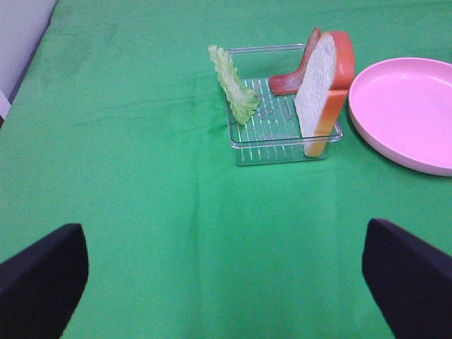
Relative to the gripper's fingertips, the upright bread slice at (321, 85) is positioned 115 millimetres right, 5 millimetres up and 296 millimetres forward.
